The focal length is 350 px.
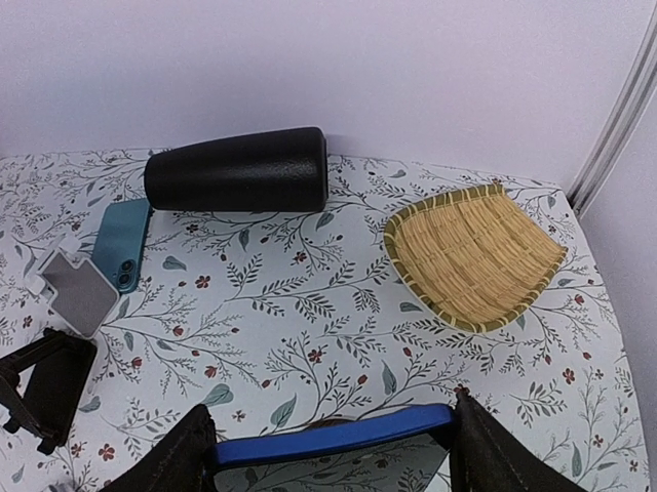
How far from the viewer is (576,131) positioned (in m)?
0.404

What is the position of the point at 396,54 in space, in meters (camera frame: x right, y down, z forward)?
(0.080, -0.226, 0.371)

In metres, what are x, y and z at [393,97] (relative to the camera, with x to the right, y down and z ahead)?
(0.081, -0.187, 0.416)

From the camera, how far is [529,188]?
0.470m

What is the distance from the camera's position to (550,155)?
0.444 metres

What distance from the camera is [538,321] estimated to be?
1.077 feet

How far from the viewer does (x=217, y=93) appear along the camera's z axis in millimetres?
428

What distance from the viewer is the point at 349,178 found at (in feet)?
1.512

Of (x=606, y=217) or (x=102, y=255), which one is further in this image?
(x=606, y=217)

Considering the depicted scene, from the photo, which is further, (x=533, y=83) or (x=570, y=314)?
(x=533, y=83)

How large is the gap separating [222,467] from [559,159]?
563 mm

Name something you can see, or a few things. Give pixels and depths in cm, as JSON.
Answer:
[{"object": "woven basket", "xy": [472, 256], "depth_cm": 37.3}, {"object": "blue-edged phone", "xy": [329, 434], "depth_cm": 7.7}, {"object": "teal phone", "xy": [123, 246], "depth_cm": 36.7}]

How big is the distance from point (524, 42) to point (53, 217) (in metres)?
0.676

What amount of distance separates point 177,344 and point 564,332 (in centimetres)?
40.5

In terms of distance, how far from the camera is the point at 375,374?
0.968 ft

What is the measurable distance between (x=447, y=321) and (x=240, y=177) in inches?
9.86

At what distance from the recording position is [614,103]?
355mm

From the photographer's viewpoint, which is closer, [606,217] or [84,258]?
[84,258]
